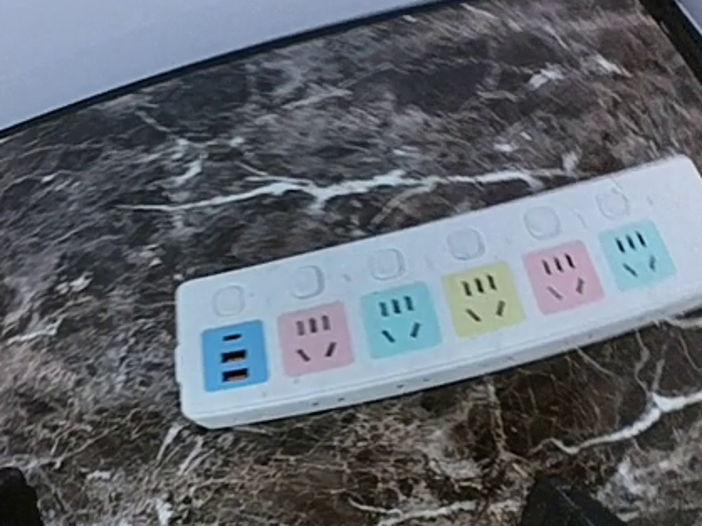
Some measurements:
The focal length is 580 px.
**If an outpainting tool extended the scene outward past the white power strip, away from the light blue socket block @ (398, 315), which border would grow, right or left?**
Right

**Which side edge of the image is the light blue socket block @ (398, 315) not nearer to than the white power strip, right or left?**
Right

